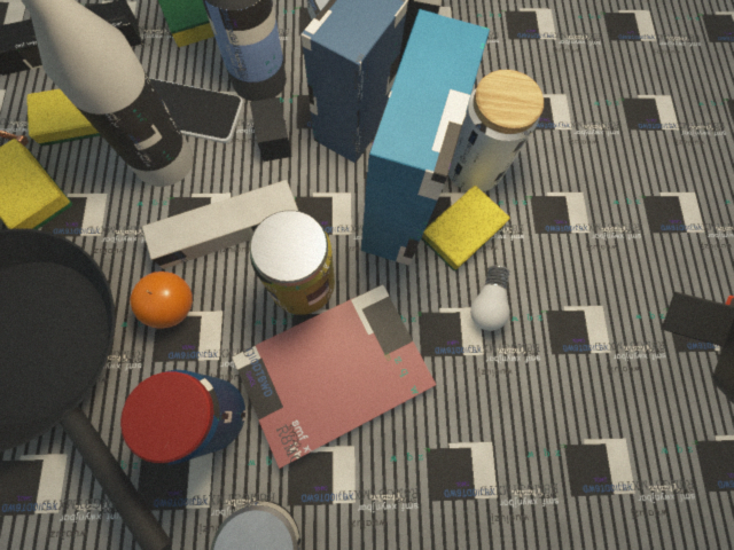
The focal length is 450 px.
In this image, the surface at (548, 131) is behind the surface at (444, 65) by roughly 25 centimeters.
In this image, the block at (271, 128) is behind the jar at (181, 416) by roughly 18 centimeters.
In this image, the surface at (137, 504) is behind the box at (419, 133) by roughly 6 centimeters.
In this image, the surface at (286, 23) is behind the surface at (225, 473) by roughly 17 centimeters.
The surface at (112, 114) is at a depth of 44 centimeters.
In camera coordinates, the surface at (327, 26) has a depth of 44 centimeters.
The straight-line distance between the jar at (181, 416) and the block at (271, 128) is 35 centimeters.
